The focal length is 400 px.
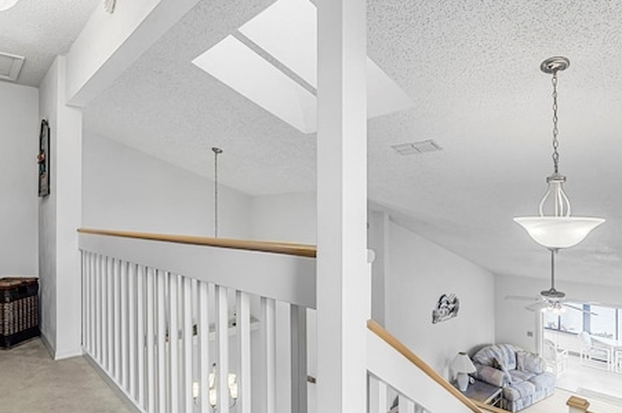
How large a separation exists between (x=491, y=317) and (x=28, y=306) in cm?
808

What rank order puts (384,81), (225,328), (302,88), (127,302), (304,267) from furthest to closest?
(302,88) > (384,81) > (127,302) > (225,328) > (304,267)

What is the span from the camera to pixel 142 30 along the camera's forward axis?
6.41 feet

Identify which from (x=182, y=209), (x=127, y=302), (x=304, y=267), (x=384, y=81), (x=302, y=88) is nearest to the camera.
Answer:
(x=304, y=267)

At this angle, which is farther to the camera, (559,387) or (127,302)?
(559,387)

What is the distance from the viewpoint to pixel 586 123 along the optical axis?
97.5 inches

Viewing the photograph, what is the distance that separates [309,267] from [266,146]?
3.08 m

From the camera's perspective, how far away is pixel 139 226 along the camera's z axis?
16.6 feet

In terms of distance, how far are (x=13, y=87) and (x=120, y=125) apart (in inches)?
39.0

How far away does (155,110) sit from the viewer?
3.83 meters

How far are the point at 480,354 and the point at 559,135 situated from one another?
599cm

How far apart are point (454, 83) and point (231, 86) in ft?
5.43

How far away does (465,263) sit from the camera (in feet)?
24.3

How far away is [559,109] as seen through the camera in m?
2.41

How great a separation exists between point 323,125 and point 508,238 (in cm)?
489

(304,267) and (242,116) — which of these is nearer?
(304,267)

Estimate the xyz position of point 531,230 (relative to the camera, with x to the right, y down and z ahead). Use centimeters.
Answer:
(122, 14, 225)

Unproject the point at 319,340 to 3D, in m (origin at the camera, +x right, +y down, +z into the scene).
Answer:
(0.02, 0.33, 0.96)

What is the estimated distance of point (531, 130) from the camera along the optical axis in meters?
2.65

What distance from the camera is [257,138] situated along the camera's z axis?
3.89 metres

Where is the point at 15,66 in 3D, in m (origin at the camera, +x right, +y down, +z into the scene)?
(-2.41, -1.13, 3.28)

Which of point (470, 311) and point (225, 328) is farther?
point (470, 311)

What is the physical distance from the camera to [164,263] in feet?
5.76
